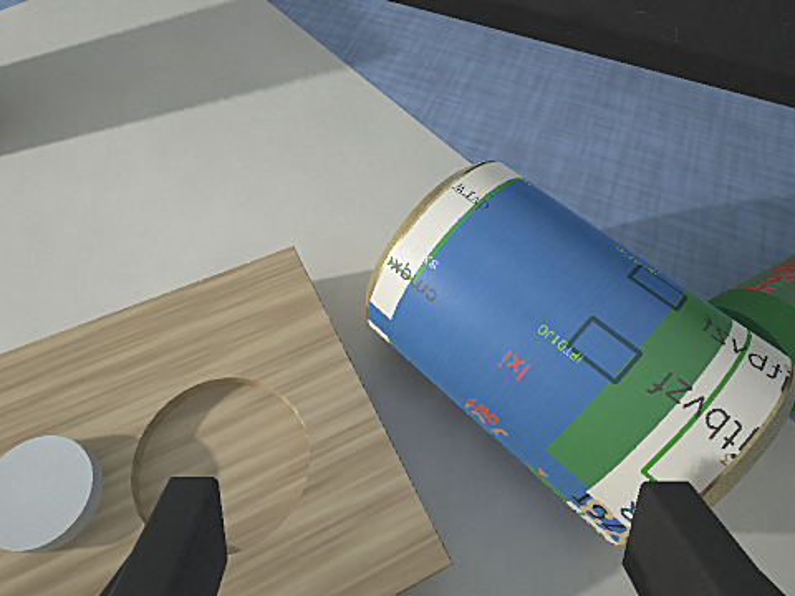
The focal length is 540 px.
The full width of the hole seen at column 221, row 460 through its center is 5.4 cm.
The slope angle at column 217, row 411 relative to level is 0°.
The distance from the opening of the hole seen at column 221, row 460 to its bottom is 0.6 cm.
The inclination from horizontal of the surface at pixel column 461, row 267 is 31°.
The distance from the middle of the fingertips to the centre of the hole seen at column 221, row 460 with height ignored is 6.0 cm.
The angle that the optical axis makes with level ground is 60°.
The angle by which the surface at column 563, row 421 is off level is 56°.
